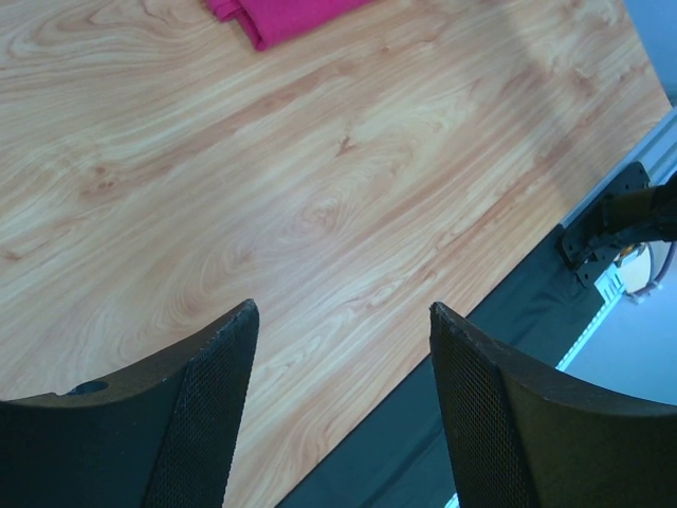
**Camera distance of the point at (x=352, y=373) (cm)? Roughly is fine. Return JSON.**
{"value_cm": 36}

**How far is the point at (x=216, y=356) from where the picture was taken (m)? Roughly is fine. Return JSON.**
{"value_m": 0.10}

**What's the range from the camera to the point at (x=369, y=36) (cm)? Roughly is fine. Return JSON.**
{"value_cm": 39}

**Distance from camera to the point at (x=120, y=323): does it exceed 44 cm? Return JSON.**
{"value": false}

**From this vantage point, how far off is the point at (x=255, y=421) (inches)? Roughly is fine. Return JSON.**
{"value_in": 13}

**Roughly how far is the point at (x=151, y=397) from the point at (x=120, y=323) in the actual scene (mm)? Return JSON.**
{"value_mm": 251}

